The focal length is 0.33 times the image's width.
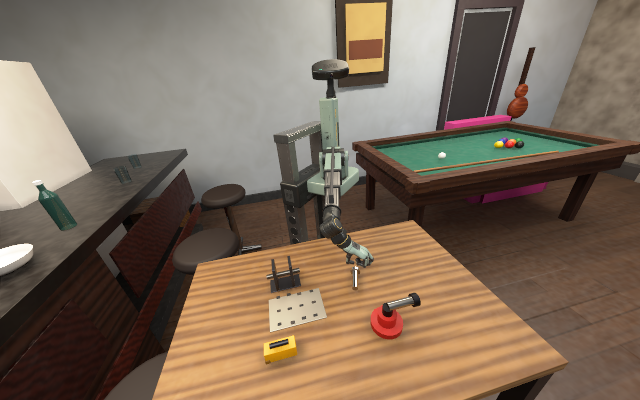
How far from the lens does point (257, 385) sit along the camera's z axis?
686mm

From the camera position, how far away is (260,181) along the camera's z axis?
343.2cm

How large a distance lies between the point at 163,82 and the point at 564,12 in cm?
549.4

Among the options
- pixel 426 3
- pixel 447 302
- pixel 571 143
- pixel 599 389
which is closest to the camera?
pixel 447 302

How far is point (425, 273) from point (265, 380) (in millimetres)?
730

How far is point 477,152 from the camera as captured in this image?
7.954 feet

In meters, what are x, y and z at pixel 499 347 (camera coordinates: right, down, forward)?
(0.561, 0.461, 0.726)

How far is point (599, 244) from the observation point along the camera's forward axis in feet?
7.234

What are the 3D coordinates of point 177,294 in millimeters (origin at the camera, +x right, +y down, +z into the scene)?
(-1213, 804, 1978)

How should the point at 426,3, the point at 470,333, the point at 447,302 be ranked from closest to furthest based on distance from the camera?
1. the point at 470,333
2. the point at 447,302
3. the point at 426,3

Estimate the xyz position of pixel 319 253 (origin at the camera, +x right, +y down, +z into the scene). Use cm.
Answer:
(-0.3, 27.0, 117.4)

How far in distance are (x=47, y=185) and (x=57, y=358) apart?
54.44 inches

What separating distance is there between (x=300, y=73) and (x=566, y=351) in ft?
11.219

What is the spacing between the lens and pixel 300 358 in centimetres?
74.2

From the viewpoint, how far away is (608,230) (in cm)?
236.7

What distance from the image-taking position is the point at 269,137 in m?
3.182

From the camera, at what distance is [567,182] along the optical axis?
3319 millimetres

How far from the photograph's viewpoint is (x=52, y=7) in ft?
7.238

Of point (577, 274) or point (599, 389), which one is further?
point (577, 274)

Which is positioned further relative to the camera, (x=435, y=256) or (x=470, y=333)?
(x=435, y=256)

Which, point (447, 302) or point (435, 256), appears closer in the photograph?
point (447, 302)

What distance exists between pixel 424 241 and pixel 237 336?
94.7 centimetres

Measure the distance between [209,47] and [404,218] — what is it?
298.9 cm
